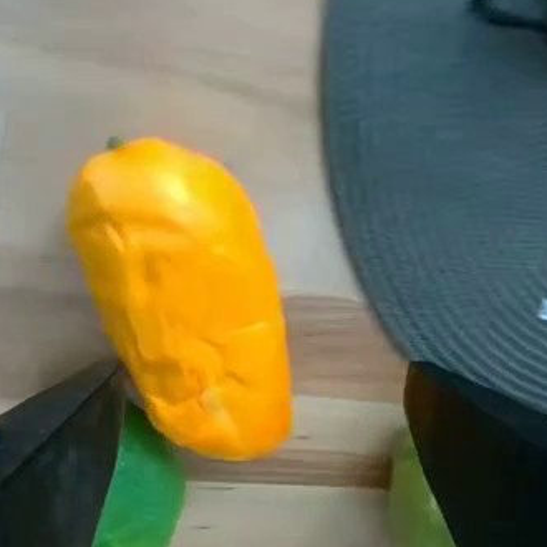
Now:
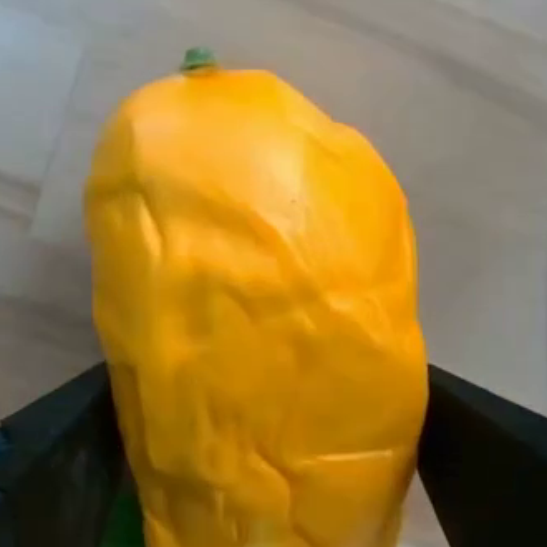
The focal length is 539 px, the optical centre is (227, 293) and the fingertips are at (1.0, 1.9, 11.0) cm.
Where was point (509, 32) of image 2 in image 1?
[263, 61]
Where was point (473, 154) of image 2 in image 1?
[260, 137]
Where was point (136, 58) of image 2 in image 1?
[42, 118]
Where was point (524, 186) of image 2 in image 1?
[295, 150]
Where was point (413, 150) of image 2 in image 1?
[223, 139]
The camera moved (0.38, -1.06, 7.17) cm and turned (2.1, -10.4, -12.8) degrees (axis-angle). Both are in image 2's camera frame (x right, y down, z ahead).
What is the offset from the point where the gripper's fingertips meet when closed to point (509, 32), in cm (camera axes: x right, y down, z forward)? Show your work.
Same point in image 1: (263, 61)
Lens distortion: small
With the camera's turn undone = (263, 61) rotated by (-2.1, 10.4, 12.8) degrees = (412, 101)
Shift in x = 412 - 509 = -97 px
Pixels from centre = 412 - 227 = 185 px
Depth = (focal length * move right - pixels from centre * move ahead) / shift = (539 * 0.38 - 185 * 7.17) / (-97) = (204.82 - 1326.45) / (-97) = -1121.63 / (-97) = 11.6 cm
Right of the camera = (x - centre x) * depth / focal length = (509 - 227) * 11.6 / 539 = 6.1 cm
Down from the camera = (y - centre y) * depth / focal length = (32 - 293) * 11.6 / 539 = -5.6 cm
From the fingertips = (right, down, depth) - fingertips = (6.1, -5.6, 11.6) - (1.0, 1.9, 11.0) = (5.1, -7.5, 0.6) cm
Between the fingers? no
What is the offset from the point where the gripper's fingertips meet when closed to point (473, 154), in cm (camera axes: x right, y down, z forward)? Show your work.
Same point in image 1: (260, 137)
Lens distortion: small
With the camera's turn undone = (260, 137) rotated by (-2.1, 10.4, 12.8) degrees = (392, 176)
Shift in x = 392 - 473 = -81 px
Pixels from centre = 392 - 227 = 165 px
Depth = (focal length * move right - pixels from centre * move ahead) / shift = (539 * 0.38 - 165 * 7.17) / (-81) = (204.82 - 1183.05) / (-81) = -978.23 / (-81) = 12.1 cm
Right of the camera = (x - centre x) * depth / focal length = (473 - 227) * 12.1 / 539 = 5.5 cm
Down from the camera = (y - centre y) * depth / focal length = (154 - 293) * 12.1 / 539 = -3.1 cm
From the fingertips = (right, down, depth) - fingertips = (5.5, -3.1, 12.1) - (1.0, 1.9, 11.0) = (4.5, -5.0, 1.1) cm
Between the fingers? no
